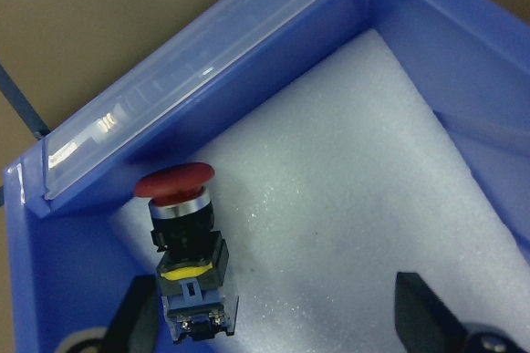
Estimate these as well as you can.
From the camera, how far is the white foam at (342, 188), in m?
0.215 m.
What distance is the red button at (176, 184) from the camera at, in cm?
18.5 cm.
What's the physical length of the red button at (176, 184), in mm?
36 mm.
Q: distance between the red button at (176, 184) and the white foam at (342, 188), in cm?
8.4 cm.
